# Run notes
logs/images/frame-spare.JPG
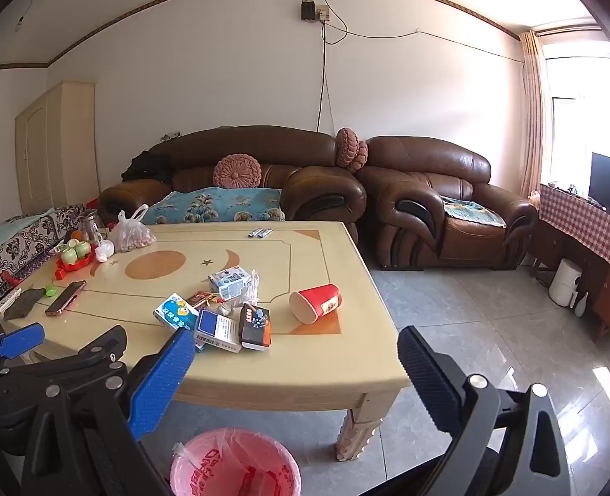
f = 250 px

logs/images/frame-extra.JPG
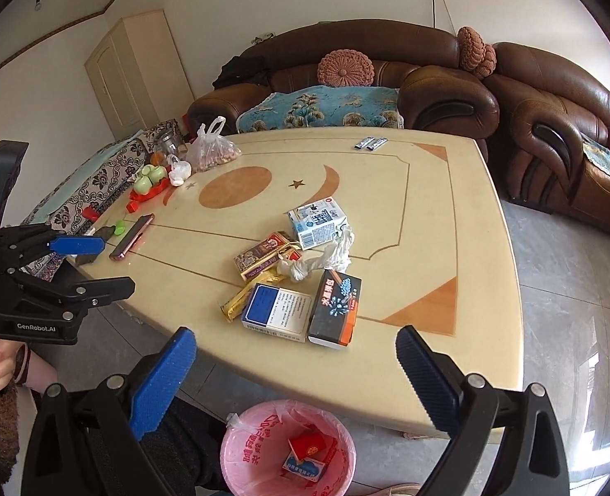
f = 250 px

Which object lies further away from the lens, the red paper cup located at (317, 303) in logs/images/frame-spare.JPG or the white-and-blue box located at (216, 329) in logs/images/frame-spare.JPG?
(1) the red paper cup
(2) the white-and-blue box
(1)
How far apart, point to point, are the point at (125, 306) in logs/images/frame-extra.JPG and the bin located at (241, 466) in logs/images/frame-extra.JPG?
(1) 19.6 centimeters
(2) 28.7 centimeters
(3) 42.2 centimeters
(3)
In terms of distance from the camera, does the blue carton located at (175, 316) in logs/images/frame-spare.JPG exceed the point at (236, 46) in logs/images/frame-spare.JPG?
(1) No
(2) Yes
(1)
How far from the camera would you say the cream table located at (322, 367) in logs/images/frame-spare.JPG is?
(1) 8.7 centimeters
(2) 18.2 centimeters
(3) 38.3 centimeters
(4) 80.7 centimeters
(3)
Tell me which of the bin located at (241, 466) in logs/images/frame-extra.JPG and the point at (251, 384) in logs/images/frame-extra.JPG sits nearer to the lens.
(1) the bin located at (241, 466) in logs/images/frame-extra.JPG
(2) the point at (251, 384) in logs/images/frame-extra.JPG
(1)
